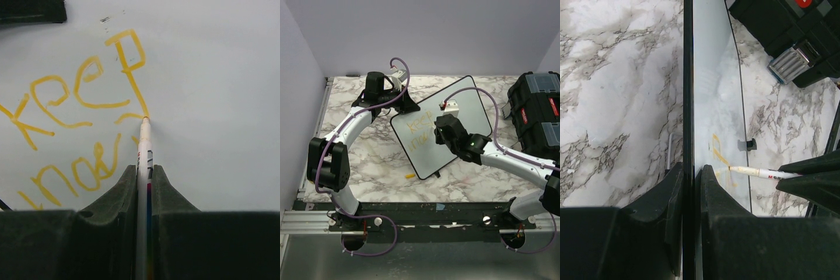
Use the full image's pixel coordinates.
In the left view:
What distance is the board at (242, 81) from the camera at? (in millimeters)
173 millimeters

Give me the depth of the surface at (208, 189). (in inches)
8.9 inches

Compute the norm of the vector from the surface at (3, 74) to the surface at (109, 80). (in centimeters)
7.0 centimeters

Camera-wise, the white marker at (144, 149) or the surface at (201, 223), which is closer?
the surface at (201, 223)

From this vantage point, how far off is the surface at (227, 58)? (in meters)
0.164 meters

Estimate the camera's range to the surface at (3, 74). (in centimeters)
15.8 centimeters

